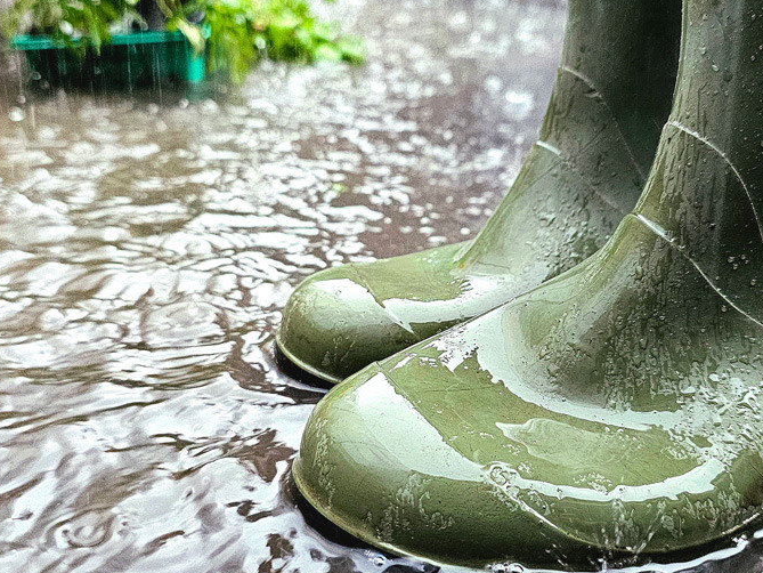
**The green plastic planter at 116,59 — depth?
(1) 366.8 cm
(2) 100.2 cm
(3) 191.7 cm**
(3)

